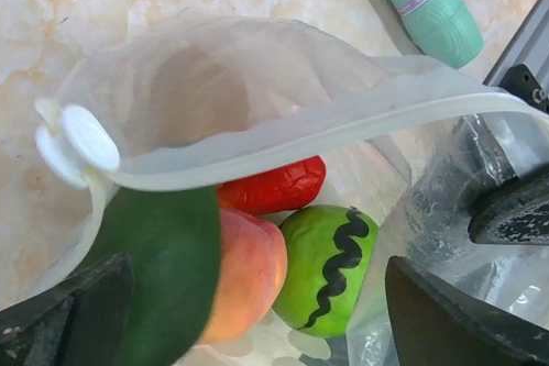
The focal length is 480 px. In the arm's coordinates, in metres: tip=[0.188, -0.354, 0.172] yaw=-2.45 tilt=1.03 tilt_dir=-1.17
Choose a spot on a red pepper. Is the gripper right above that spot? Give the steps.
Red pepper: at (265, 193)
Going straight down, the gripper lands at: (221, 266)
Gap right in the image ~ 0.058 m
Gap up in the image ~ 0.039 m
Image right, in the arm's axes = (cos(yaw), sin(yaw)) = (cos(-2.45), sin(-2.45)) = (-0.770, -0.638)
Image up, in the arm's axes = (-sin(yaw), cos(yaw)) = (0.638, -0.770)
Move = gap right * image right + gap up * image up = 0.058 * (-0.770, -0.638) + 0.039 * (0.638, -0.770) = (-0.020, -0.067) m
Goal = tip + move = (0.188, -0.354) + (-0.020, -0.067) = (0.168, -0.421) m
Length of the move = sqrt((-0.020)**2 + (-0.067)**2) = 0.070 m
Lined up (within 0.02 m)? 0.070 >= 0.02, so no
